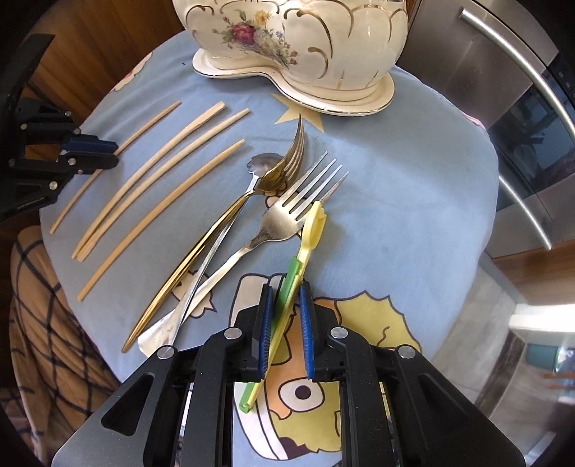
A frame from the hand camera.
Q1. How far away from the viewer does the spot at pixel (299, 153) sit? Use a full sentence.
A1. The range from the camera to the spot at pixel (299, 153) is 13.3 centimetres.

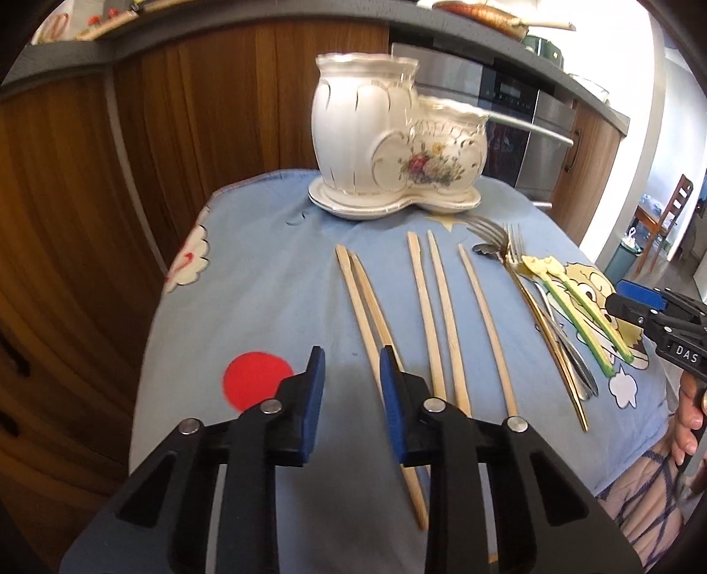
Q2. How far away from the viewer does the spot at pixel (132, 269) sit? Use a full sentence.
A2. The range from the camera to the spot at pixel (132, 269) is 35.5 centimetres.

